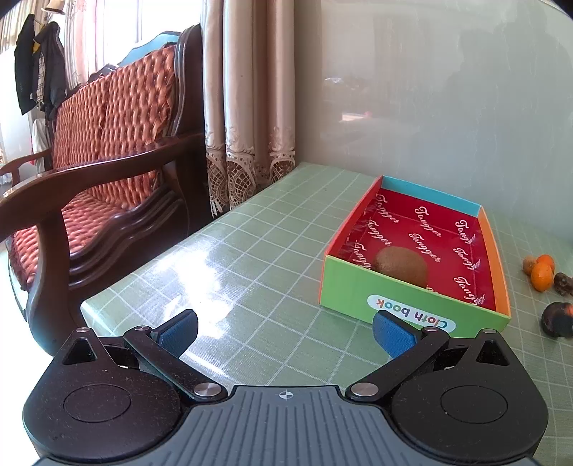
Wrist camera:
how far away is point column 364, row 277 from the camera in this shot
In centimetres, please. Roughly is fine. 19 centimeters
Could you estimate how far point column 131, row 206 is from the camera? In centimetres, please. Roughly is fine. 75 centimeters
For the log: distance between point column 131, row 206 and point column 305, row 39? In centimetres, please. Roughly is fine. 70 centimeters
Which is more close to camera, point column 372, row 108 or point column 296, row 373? point column 296, row 373
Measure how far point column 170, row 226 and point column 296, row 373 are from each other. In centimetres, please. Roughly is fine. 57 centimeters
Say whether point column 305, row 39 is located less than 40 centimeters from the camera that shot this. nope
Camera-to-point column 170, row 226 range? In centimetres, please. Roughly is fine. 64 centimeters
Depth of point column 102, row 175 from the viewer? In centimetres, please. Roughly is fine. 41 centimeters
